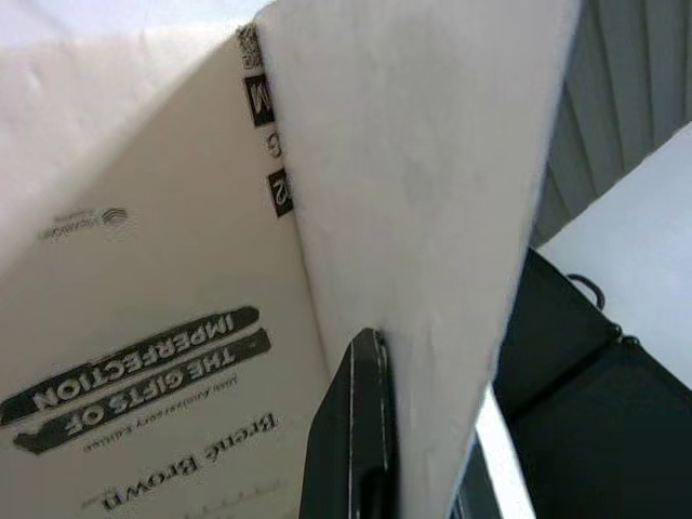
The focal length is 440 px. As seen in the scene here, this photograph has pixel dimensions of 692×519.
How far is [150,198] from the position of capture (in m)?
0.120

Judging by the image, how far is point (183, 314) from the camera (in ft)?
0.455

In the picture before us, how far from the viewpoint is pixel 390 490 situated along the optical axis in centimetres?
6.8

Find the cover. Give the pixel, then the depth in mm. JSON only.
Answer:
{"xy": [140, 368], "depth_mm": 138}

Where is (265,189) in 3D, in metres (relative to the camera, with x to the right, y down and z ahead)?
(-0.026, -0.021, 0.135)

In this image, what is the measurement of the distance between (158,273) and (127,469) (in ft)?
0.226

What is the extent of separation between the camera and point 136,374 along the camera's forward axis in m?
0.138

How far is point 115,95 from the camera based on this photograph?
10.9 cm

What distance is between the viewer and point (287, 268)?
14.9cm

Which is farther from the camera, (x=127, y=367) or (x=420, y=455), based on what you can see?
(x=127, y=367)

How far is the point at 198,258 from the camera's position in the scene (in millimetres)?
134

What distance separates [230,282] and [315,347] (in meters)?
0.040

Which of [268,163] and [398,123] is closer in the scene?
[398,123]

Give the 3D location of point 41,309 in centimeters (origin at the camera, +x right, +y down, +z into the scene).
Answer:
(-8.4, 1.4, 12.0)

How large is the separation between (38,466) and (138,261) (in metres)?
0.070

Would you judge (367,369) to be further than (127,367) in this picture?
No

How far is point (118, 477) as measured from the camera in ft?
0.471

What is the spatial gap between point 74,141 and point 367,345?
0.087 metres
